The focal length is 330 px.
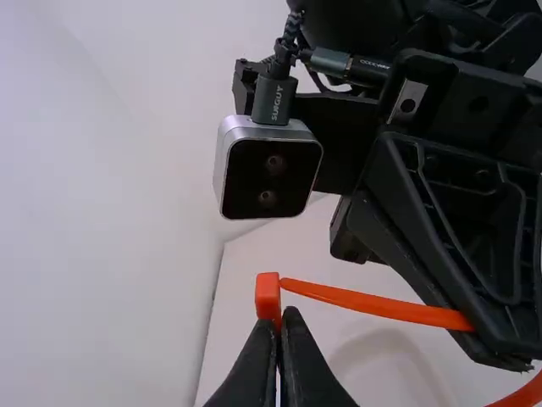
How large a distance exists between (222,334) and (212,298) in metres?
0.146

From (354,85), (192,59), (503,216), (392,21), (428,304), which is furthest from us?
(192,59)

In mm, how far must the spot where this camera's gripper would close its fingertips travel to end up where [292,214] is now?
68

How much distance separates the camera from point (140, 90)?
0.863 metres

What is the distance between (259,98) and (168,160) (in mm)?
877

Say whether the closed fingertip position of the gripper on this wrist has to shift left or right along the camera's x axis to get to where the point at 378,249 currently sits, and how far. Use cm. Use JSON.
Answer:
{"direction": "right", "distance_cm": 3.8}

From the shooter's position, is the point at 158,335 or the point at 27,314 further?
the point at 158,335

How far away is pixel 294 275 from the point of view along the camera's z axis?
75.4 cm

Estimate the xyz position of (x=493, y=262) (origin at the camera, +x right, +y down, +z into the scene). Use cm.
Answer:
(7.4, 1.9, 11.2)

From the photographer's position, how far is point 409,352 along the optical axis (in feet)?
1.527

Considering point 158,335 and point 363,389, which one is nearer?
point 363,389

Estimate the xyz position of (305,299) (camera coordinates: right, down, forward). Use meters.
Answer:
(0.054, 0.188, 0.668)

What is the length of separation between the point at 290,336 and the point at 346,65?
0.435ft

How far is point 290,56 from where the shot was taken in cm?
12.5

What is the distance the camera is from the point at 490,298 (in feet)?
0.300

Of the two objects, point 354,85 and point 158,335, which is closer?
point 354,85

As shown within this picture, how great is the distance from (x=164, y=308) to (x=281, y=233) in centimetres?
39.0

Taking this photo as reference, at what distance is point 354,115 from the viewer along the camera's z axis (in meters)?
0.149

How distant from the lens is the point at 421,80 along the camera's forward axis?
0.130m

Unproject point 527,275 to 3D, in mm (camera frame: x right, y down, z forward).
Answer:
(77, 21, 101)

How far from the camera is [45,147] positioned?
0.580 m

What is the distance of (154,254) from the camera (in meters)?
0.716

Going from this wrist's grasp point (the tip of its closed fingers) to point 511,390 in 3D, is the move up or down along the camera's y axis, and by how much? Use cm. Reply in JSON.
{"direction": "down", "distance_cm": 17.7}

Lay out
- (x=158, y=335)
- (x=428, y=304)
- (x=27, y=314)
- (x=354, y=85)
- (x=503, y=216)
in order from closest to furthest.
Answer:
(x=428, y=304), (x=503, y=216), (x=354, y=85), (x=27, y=314), (x=158, y=335)

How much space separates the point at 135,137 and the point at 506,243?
922mm

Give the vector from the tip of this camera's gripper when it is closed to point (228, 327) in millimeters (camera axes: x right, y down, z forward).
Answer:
(-109, 227, 620)

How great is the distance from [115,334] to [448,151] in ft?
1.841
